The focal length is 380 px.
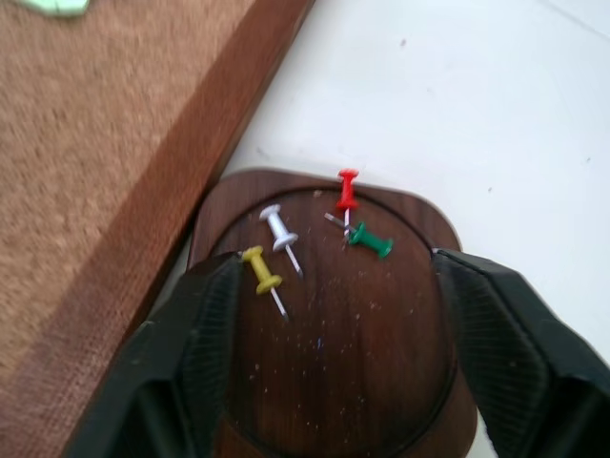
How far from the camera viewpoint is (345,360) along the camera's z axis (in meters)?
0.11

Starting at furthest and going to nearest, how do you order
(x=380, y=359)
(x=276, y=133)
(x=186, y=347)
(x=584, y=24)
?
1. (x=584, y=24)
2. (x=276, y=133)
3. (x=380, y=359)
4. (x=186, y=347)

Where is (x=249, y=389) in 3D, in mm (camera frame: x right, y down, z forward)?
(-13, 43, 99)

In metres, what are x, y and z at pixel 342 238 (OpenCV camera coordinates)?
(0.014, 0.003, 0.121)

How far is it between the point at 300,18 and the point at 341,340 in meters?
0.12

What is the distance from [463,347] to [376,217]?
0.05 meters

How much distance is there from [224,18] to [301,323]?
0.375 feet

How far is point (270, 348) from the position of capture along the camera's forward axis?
0.10 metres

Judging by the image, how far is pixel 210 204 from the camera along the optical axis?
11.1cm

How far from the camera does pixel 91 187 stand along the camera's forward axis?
10.5 centimetres

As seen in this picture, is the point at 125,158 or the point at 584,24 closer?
the point at 125,158

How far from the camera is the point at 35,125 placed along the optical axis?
0.11m

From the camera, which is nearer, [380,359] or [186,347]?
[186,347]

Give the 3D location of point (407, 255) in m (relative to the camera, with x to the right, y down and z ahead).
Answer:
(0.036, 0.009, 0.124)

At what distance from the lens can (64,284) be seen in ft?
0.31

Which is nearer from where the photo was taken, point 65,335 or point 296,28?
point 65,335

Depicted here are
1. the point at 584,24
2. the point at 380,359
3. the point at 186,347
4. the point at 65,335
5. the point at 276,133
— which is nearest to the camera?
the point at 186,347

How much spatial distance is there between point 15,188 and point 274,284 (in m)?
0.07

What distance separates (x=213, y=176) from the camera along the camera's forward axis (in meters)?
0.12

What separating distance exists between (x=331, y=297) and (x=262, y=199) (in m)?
0.04

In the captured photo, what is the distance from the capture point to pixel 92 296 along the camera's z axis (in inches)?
3.67

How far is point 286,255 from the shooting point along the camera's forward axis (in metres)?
0.11

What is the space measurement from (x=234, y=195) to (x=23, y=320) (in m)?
0.06
